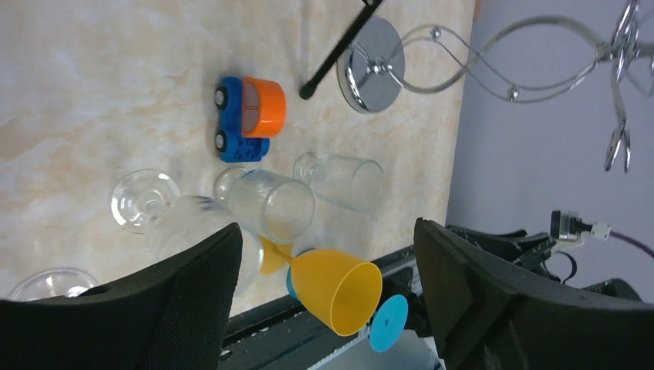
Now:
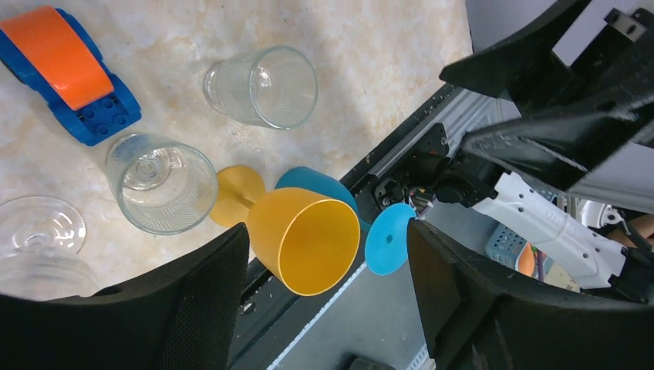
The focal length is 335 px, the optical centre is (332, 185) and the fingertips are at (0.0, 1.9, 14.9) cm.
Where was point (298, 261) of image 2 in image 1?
[341, 307]
